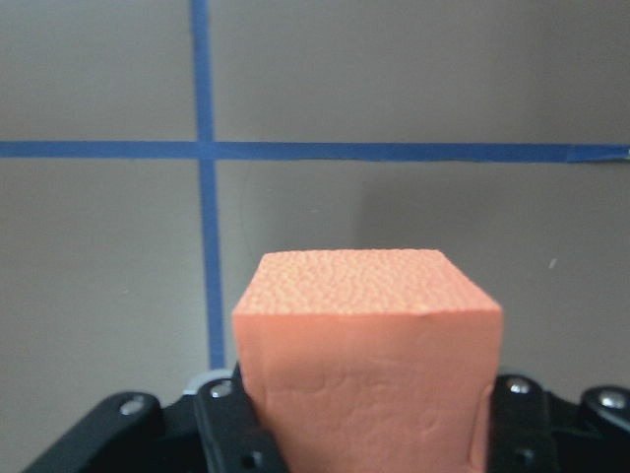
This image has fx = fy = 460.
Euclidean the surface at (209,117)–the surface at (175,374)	151 mm
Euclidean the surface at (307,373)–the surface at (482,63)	199 mm
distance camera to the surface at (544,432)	92 mm
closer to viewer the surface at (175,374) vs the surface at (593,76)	the surface at (593,76)
